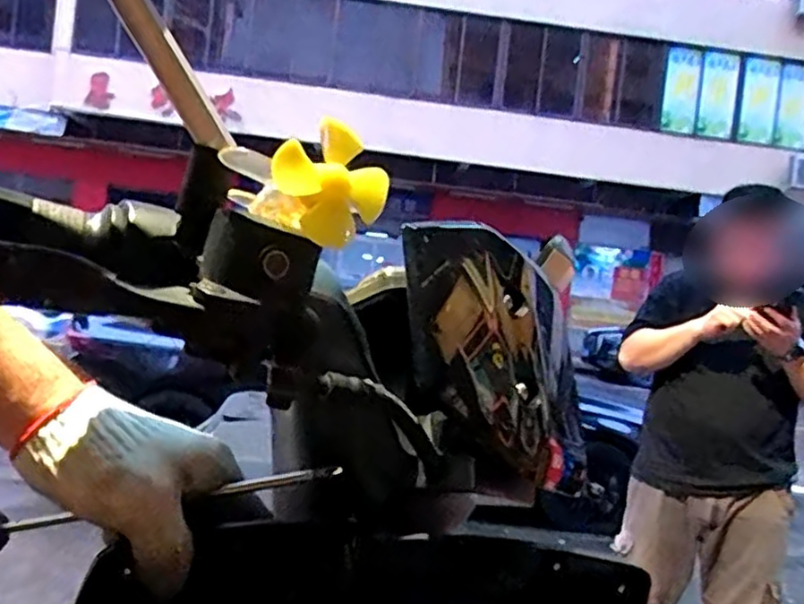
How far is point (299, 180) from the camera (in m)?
0.290
